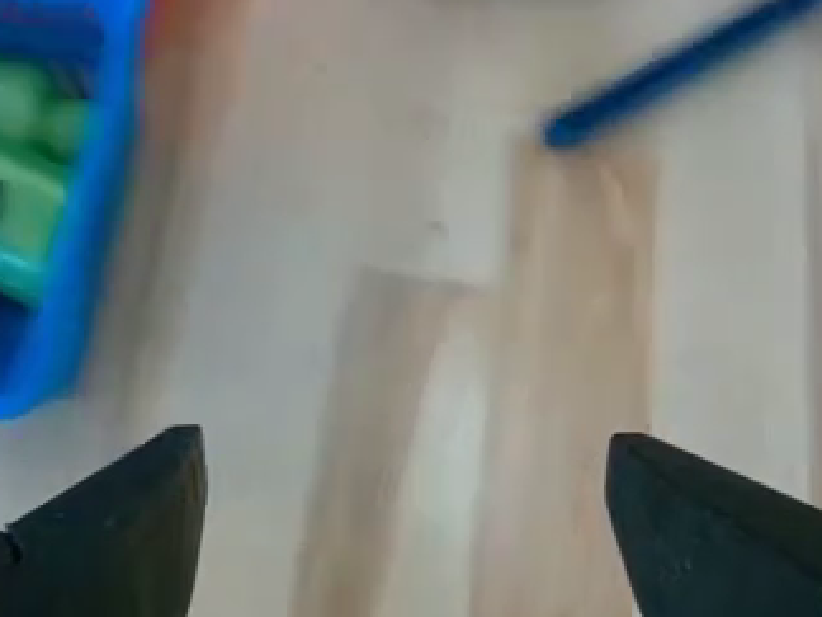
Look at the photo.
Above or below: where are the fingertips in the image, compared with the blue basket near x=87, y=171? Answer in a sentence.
The fingertips appear below the blue basket near x=87, y=171 in the image.
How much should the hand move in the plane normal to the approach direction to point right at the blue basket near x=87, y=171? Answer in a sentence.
To line the gripper up with the blue basket near x=87, y=171 in its own frame, it should move 69 millimeters left and 22 millimeters up.
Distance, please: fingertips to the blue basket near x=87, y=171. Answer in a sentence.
Right now, the blue basket near x=87, y=171 is 123 millimeters from the gripper tips.
